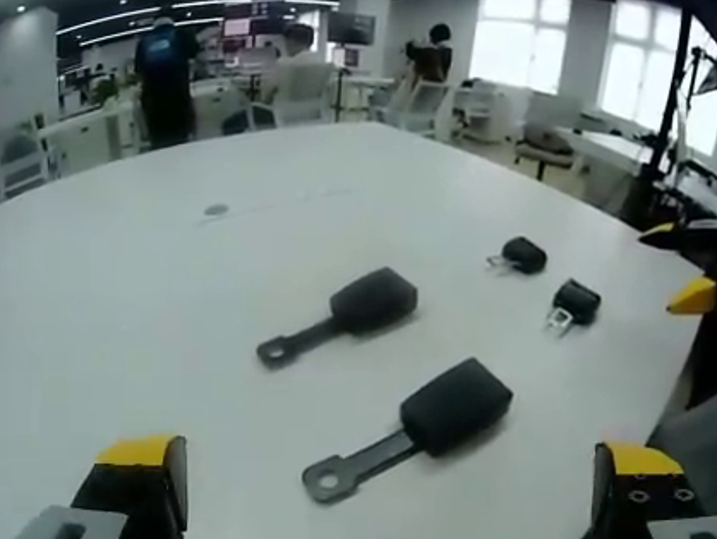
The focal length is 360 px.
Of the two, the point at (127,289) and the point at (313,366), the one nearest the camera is the point at (313,366).
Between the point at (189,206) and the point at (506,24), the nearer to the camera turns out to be the point at (189,206).
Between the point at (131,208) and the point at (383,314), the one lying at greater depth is the point at (131,208).
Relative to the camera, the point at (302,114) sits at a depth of 251 cm.
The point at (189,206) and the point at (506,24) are 516 cm apart.
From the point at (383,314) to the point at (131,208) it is 53 cm.
